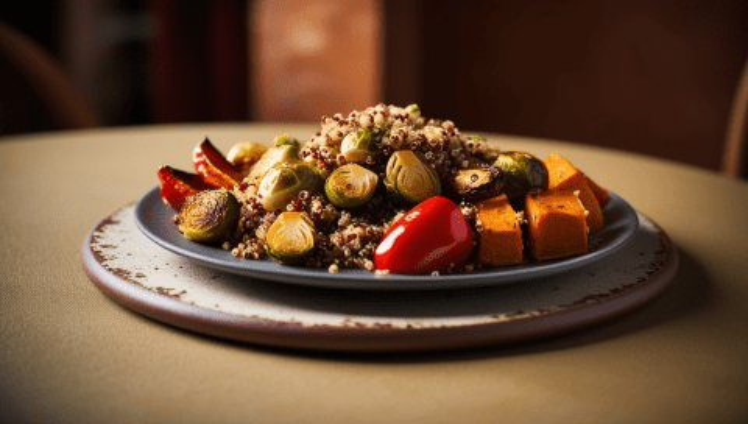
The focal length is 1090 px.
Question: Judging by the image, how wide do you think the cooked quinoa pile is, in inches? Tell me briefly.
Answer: My estimate is 6.1 inches.

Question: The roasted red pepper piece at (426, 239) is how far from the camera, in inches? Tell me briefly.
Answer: Its depth is about 21.8 inches.

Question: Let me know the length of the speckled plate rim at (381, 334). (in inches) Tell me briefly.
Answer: My estimate is 10.9 inches.

